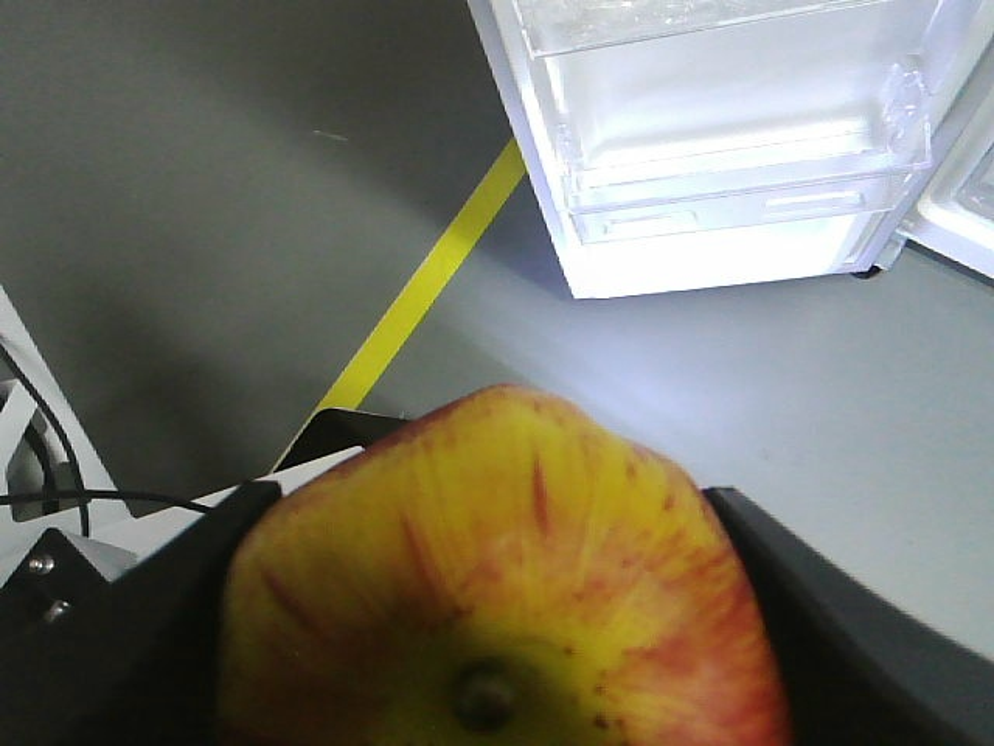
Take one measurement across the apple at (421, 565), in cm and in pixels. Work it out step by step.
Physical size ~ 6.2 cm
Endpoints: (232, 565), (741, 565)
Apparent size = 741 - 232 = 509 px
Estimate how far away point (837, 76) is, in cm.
55.2
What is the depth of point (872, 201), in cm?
64.9
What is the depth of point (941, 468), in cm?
94.7
